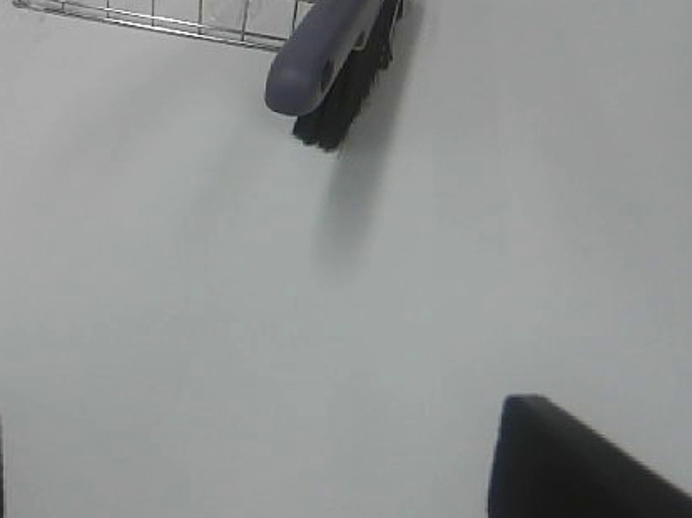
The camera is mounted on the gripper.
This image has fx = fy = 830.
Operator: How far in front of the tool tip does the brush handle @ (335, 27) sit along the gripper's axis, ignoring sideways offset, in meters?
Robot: Around 0.34 meters.
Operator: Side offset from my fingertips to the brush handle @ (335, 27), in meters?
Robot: Right: 0.05 meters.
